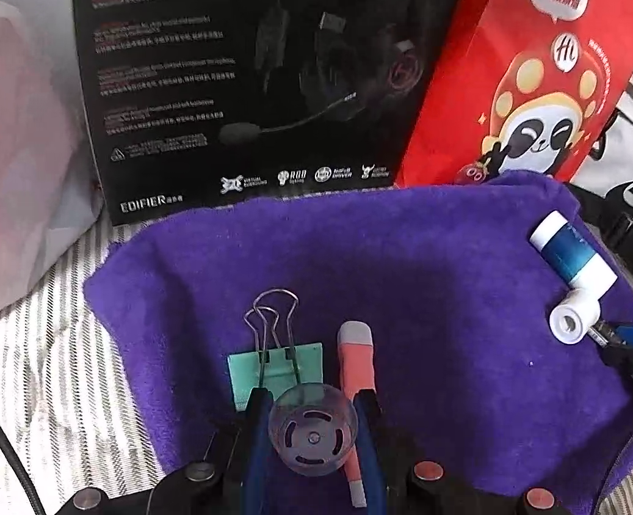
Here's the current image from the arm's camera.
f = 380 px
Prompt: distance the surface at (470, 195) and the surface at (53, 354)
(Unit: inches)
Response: Roughly 11.0 in.

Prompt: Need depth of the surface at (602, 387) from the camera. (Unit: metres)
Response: Roughly 0.192 m.

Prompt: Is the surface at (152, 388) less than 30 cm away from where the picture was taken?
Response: Yes.

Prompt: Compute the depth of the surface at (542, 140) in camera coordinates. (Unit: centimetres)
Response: Roughly 26.7 cm.

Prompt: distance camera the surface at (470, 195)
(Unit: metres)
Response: Roughly 0.245 m.

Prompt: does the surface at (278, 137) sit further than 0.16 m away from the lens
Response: Yes.

